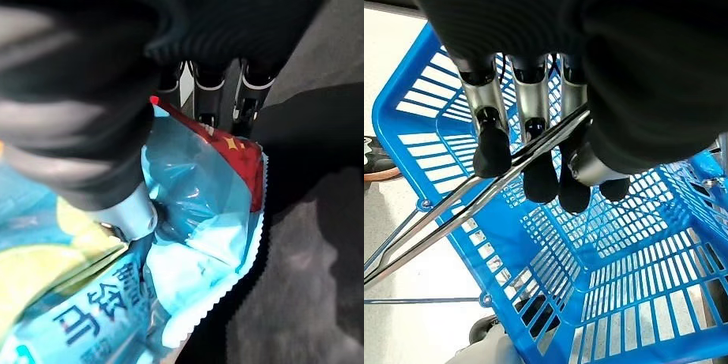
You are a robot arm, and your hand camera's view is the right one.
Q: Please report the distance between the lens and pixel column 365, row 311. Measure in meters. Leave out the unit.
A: 0.637
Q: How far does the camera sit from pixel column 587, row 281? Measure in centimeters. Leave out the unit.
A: 42.2
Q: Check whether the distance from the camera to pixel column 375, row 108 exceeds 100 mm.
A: yes
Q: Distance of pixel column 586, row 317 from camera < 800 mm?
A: yes
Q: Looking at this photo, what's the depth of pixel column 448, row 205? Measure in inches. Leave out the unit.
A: 6.2
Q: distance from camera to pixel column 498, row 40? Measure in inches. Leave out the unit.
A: 2.9
